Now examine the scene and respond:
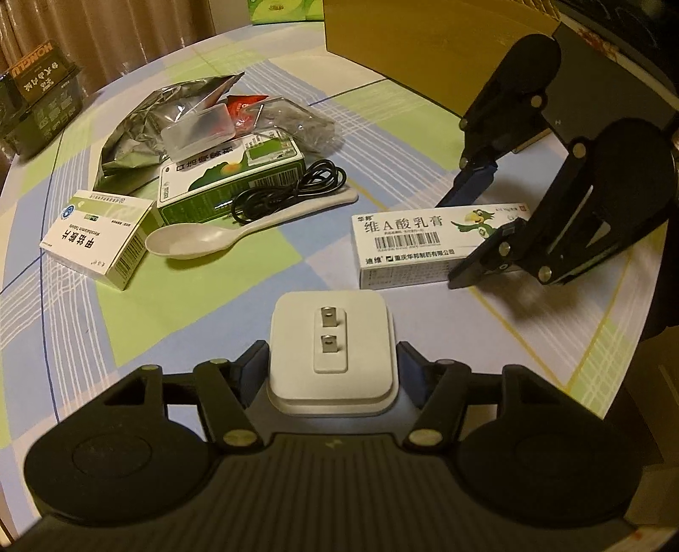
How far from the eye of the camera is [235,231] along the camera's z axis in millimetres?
217

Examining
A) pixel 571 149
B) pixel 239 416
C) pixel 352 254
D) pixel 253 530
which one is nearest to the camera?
pixel 253 530

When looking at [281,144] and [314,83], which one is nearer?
[281,144]

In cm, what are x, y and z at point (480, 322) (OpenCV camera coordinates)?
(8.8, 3.1, 17.5)

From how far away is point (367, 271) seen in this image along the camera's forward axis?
0.175 meters

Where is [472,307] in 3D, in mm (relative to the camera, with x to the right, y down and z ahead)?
(84, 22, 180)

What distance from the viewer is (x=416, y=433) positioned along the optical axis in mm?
60

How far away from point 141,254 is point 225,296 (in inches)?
3.31

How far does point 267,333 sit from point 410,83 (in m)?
0.323

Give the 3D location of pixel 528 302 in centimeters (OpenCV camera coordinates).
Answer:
(12.8, 2.1, 18.0)

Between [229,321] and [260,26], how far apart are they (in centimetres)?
67.4

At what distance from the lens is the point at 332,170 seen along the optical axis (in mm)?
219

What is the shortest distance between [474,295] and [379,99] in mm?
248

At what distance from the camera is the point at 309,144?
240 mm

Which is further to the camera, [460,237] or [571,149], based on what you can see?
[460,237]

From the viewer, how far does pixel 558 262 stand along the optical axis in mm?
113

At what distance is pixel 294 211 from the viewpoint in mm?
220

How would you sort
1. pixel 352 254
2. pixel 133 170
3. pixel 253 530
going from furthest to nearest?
pixel 133 170 → pixel 352 254 → pixel 253 530

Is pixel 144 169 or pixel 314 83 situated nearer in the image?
pixel 144 169

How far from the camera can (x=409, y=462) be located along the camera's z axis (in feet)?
0.169

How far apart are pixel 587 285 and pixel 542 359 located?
80mm

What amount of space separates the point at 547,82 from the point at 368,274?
14.9 centimetres

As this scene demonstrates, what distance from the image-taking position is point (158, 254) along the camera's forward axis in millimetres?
194
